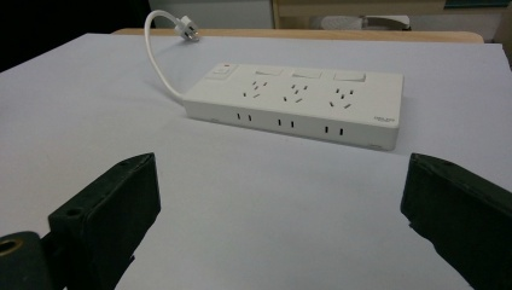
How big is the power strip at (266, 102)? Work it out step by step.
True size ≈ 20.7 cm
Opposite edges: (185, 96), (398, 112)
Size in the image = √((398 - 185)² + (112 - 96)²) = 214 px
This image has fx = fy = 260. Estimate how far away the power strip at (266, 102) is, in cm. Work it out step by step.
Depth = focal length × true size / size in the image = 260 × 20.7 / 214 = 25.1 cm
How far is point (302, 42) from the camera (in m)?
0.41
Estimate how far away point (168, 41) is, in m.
0.51
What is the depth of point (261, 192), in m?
0.20
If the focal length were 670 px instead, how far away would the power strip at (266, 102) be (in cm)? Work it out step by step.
Depth = focal length × true size / size in the image = 670 × 20.7 / 214 = 64.8 cm
